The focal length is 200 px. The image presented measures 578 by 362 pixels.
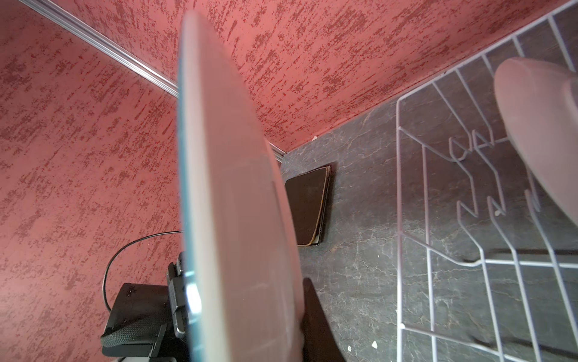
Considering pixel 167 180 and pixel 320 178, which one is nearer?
pixel 320 178

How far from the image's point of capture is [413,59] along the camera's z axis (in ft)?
1.408

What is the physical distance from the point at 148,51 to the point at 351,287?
82.8 centimetres

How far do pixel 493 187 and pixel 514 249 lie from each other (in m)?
0.078

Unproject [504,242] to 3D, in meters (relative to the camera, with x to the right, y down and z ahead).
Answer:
(0.260, 0.073, 0.240)

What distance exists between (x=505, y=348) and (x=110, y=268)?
80.9 centimetres

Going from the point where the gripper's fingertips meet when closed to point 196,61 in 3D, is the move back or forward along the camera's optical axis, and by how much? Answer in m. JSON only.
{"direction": "back", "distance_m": 0.033}

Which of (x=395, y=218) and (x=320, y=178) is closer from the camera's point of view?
(x=395, y=218)

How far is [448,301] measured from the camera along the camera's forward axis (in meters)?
0.258

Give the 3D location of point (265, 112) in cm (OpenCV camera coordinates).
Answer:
(-7.2, -21.2, 72.6)

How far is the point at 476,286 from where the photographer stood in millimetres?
244

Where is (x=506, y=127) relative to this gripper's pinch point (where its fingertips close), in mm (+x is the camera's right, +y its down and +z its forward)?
(160, -83, 51)

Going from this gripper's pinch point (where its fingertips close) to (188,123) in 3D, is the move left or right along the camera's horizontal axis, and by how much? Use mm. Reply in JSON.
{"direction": "left", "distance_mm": 25}

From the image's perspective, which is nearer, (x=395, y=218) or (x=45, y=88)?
(x=395, y=218)

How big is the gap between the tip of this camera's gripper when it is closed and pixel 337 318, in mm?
352

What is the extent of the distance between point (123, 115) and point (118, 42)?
8.31 inches

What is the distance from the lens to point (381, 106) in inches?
20.19

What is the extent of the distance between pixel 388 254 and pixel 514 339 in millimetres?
154

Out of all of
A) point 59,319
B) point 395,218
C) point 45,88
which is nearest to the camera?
point 395,218

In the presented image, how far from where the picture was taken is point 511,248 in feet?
0.749

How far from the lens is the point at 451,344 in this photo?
0.241m

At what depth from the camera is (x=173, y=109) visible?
0.738 metres

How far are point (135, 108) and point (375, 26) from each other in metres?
0.733

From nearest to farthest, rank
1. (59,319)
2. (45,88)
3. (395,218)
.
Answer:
1. (395,218)
2. (59,319)
3. (45,88)

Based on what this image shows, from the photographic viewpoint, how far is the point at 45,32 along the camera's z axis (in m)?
0.586

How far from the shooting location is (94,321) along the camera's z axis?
21.12 inches

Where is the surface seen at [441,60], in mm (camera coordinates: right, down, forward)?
(321, -223, 417)
